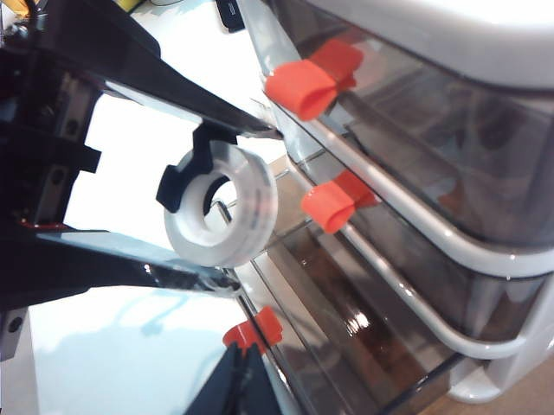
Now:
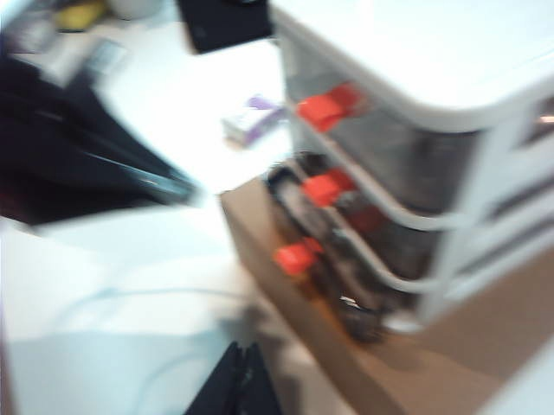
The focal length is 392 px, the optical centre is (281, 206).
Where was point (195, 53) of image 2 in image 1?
[225, 31]
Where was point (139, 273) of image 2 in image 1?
hidden
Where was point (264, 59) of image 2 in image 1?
hidden
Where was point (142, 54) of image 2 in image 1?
[173, 37]
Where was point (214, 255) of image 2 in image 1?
hidden
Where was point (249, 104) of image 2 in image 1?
hidden
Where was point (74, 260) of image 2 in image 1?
hidden
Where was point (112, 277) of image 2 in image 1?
hidden
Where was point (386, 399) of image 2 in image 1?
out of view
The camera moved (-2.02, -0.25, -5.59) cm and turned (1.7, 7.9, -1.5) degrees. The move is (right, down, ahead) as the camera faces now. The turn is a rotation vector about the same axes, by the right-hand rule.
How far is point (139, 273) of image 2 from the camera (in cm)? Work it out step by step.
In image 1: hidden, so can't triangulate
Depth by eye ≈ 39.3 cm
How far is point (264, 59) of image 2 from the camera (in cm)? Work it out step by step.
In image 1: hidden, so can't triangulate
Depth by eye ≈ 65.3 cm
